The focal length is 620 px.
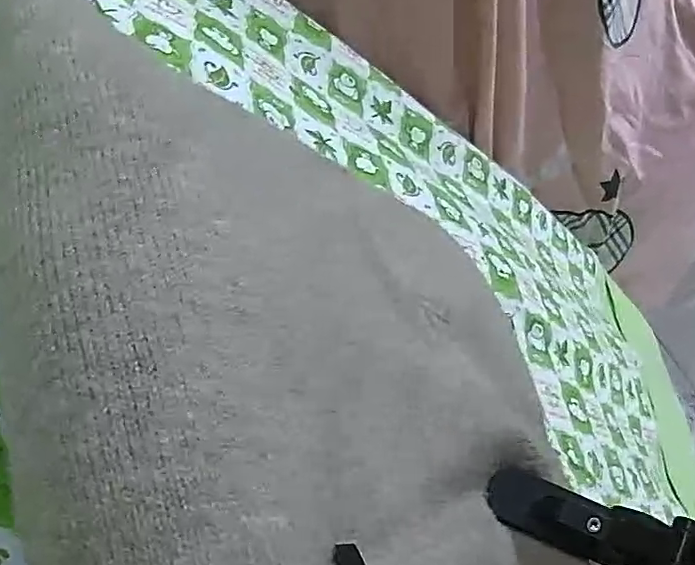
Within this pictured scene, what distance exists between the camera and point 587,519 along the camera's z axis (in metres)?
0.189

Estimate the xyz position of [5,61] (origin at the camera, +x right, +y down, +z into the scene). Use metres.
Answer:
(-0.080, -0.060, 0.131)

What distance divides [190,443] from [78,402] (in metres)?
0.019

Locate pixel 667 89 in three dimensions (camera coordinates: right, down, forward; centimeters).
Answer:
(41.0, -25.5, 67.8)

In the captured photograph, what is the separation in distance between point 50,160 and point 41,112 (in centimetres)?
1.6

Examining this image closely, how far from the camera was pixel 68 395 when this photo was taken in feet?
0.289

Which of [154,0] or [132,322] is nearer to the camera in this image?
[132,322]

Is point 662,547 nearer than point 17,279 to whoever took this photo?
No

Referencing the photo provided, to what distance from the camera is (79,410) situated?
3.44 inches

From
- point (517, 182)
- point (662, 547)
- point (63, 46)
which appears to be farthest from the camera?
point (517, 182)

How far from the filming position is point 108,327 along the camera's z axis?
0.313 feet

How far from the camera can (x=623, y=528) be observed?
0.183m

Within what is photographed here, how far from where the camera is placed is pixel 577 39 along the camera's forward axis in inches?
22.40

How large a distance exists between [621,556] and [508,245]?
361 mm

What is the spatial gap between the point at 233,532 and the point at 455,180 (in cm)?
49.3

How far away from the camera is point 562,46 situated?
575 mm

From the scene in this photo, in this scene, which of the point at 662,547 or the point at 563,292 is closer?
the point at 662,547

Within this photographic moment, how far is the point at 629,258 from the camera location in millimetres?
832

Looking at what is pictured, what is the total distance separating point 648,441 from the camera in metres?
0.576

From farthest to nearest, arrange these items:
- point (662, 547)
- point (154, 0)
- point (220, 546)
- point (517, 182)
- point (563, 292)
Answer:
point (517, 182) → point (563, 292) → point (154, 0) → point (662, 547) → point (220, 546)

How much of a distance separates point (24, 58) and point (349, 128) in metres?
0.320

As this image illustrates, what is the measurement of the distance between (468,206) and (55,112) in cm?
42.9

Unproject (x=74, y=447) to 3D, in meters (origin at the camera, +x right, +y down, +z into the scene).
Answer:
(-0.041, 0.025, 0.084)
